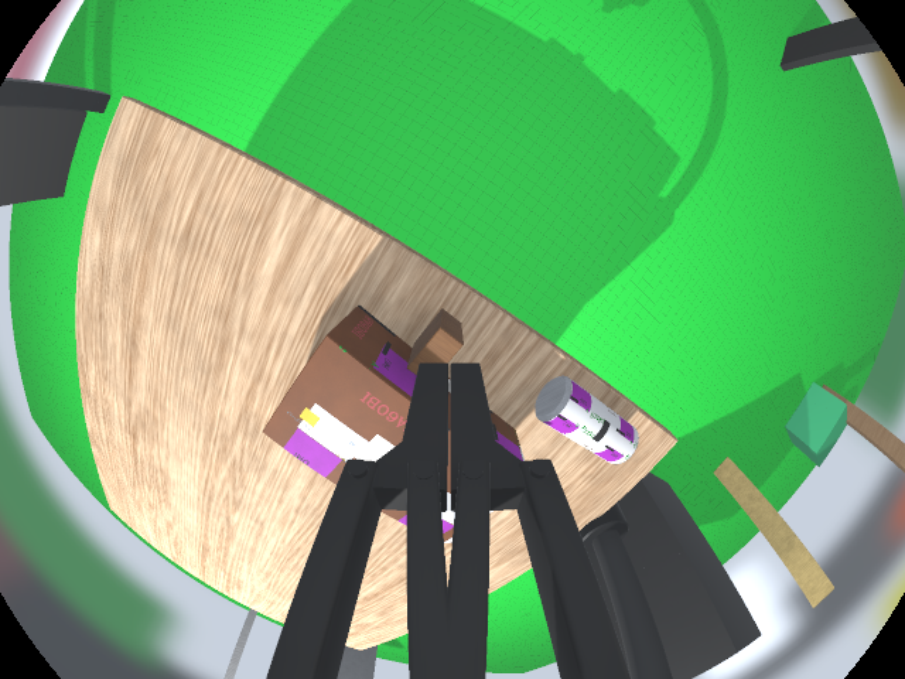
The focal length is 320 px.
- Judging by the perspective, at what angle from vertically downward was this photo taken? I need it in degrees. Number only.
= 20
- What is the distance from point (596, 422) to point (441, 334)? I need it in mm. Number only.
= 185
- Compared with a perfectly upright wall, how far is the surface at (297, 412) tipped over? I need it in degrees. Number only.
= 90
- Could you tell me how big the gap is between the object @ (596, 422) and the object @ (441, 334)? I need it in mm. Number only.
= 115
